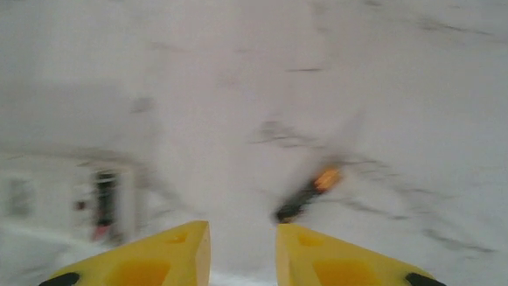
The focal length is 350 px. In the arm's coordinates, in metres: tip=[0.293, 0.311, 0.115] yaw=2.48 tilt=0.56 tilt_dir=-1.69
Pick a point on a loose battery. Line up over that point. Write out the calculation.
Loose battery: at (311, 191)
Going straight down, the gripper lands at: (301, 180)
Offset right in the image ≈ 0.006 m
Offset up in the image ≈ -0.005 m
Image right, in the arm's axes = (cos(yaw), sin(yaw)) = (cos(2.48), sin(2.48)) = (-0.789, 0.614)
Image up, in the arm's axes = (-sin(yaw), cos(yaw)) = (-0.614, -0.789)
Move = offset right · image right + offset up · image up = 0.006 · (-0.789, 0.614) + (-0.005) · (-0.614, -0.789) = (-0.002, 0.008) m
Target = tip + move = (0.293, 0.311) + (-0.002, 0.008) = (0.291, 0.319) m
Length of the move = √((-0.002)² + 0.008²) = 0.008 m
Lined up already (within 0.02 m)? 0.008 < 0.02, so yes
